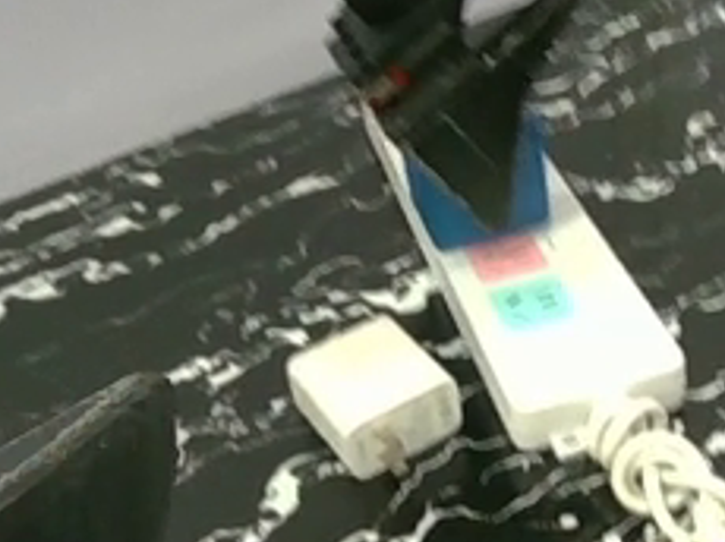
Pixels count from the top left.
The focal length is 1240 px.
Any idea how wide the plug at [373, 392] is?
[1] 2.2 in
[2] 8.0 in
[3] 1.2 in
[4] 4.2 in
=> 1
